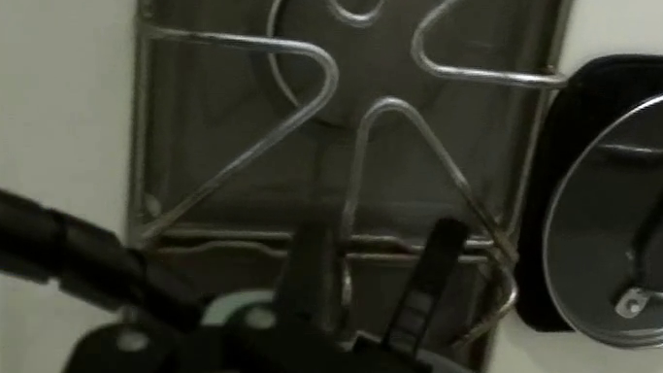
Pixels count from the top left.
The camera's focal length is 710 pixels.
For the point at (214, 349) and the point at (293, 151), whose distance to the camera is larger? Probably the point at (293, 151).
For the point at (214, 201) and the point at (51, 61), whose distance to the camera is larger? Probably the point at (214, 201).
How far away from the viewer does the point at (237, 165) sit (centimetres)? 34.0 cm.
